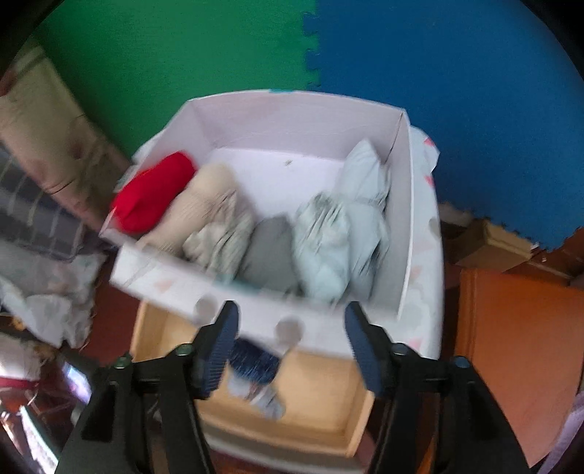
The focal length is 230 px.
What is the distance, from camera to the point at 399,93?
31.1cm

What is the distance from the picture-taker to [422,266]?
0.747 ft

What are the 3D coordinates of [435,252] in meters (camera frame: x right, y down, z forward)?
(0.173, 0.008, 0.231)

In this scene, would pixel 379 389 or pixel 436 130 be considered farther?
pixel 436 130

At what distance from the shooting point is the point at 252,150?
13.35 inches

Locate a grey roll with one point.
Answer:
(272, 252)

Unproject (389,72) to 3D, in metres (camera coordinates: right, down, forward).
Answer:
(0.172, -0.305, 0.279)

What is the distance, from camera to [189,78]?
359 millimetres

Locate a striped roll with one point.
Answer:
[223, 235]

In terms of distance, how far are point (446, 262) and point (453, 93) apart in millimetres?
600

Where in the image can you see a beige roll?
[204,199]

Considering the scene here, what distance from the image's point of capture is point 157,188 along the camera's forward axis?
214mm

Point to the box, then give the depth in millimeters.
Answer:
[299,113], 263 millimeters

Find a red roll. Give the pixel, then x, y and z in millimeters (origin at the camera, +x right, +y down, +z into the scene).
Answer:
(155,191), at (-149, -60, 212)

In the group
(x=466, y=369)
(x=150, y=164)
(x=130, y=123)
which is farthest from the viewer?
(x=130, y=123)

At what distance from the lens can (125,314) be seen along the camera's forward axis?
73.2cm

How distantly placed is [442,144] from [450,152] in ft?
0.10

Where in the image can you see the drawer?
(321, 394)

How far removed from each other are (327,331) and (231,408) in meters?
0.25

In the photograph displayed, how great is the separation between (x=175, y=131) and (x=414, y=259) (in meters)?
0.35

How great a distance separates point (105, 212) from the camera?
520 millimetres

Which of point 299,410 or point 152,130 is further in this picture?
point 152,130

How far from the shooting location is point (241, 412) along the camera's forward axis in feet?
0.97
